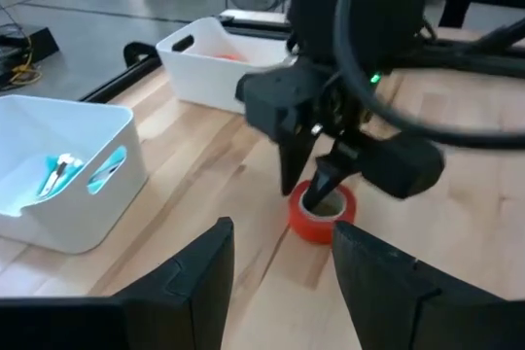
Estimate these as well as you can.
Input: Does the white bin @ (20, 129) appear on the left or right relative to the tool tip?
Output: Left.
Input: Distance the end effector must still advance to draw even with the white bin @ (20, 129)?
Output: Approximately 28 centimeters.
